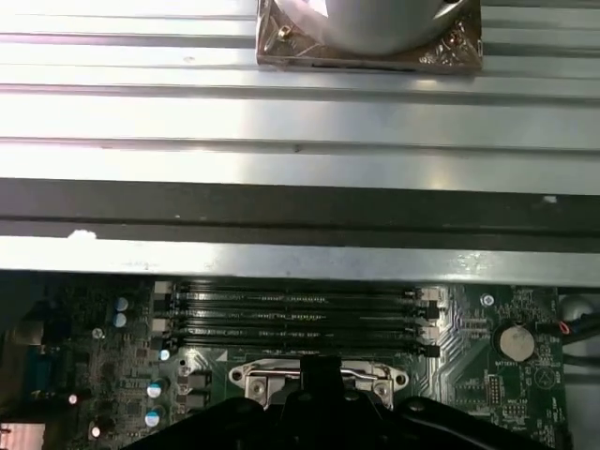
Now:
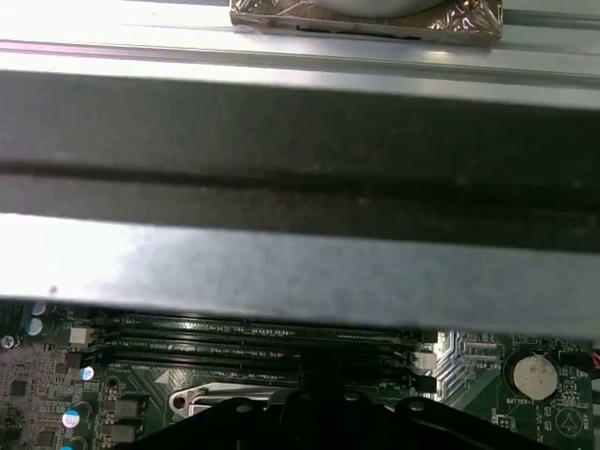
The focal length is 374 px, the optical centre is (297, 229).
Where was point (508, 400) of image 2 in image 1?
[497, 363]
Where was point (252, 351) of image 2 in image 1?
[293, 332]
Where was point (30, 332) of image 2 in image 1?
[117, 324]
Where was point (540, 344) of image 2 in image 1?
[520, 317]
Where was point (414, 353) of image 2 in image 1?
[422, 328]
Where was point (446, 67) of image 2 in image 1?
[437, 93]
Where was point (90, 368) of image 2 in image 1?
[166, 351]
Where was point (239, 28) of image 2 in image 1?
[263, 67]
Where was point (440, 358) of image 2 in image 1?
[442, 331]
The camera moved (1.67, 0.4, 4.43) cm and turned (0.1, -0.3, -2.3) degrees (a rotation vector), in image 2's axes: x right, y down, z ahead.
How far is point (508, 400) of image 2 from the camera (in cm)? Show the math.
Same point in image 1: (497, 363)
Lens distortion: small
With the camera's turn undone = (497, 363) rotated by (-0.1, 0.3, 2.3) degrees = (494, 372)
Shift in y = 372 − 400 = -28 px
Pixels from centre = 372 − 229 = 143 px
Depth = (focal length × move down − pixels from centre × move ahead) / shift = (374 × 0.4 − 143 × 4.43) / (-28) = (149.6 − 633.49) / (-28) = -483.89 / (-28) = 17.3 cm
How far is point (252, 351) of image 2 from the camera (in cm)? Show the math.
Same point in image 1: (293, 332)
Lens distortion: small
With the camera's turn undone = (293, 332) rotated by (-0.1, 0.3, 2.3) degrees = (291, 332)
Shift in x = 291 − 252 = 39 px
Pixels from centre = 291 − 297 = -6 px
Depth = (focal length × move right − pixels from centre × move ahead) / shift = (374 × 1.67 − (-6) × 4.43) / 39 = (624.58 − (-26.58)) / 39 = 651.16 / 39 = 16.7 cm
